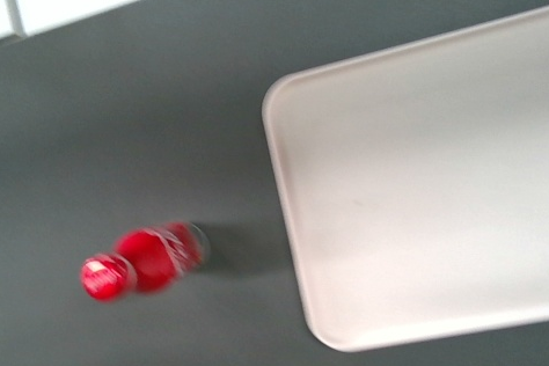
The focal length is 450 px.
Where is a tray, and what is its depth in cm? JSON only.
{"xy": [452, 218], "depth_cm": 41.9}
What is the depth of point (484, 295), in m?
0.42
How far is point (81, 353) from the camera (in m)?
0.49
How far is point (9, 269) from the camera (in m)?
0.49
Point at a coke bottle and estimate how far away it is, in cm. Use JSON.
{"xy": [141, 262], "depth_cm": 34.5}
